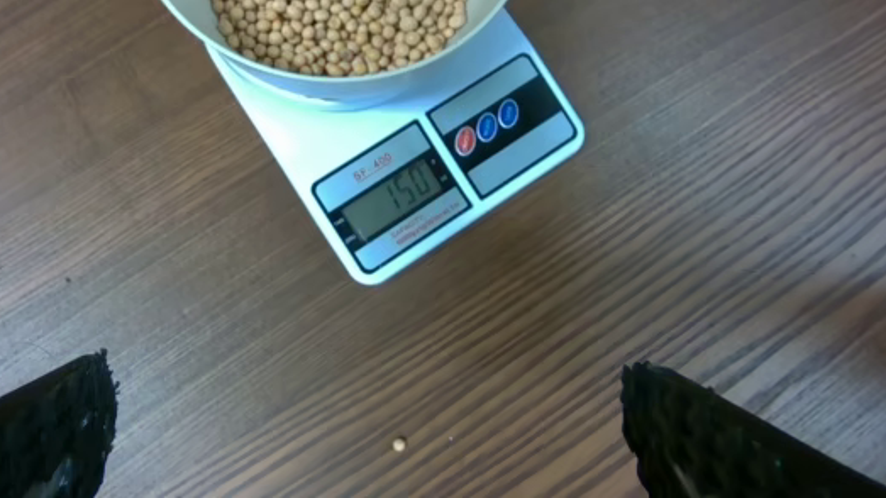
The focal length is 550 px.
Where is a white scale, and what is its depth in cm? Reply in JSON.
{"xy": [405, 166], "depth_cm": 29.1}
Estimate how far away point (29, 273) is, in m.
0.292
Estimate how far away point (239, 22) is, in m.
0.263
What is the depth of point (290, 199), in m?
0.306
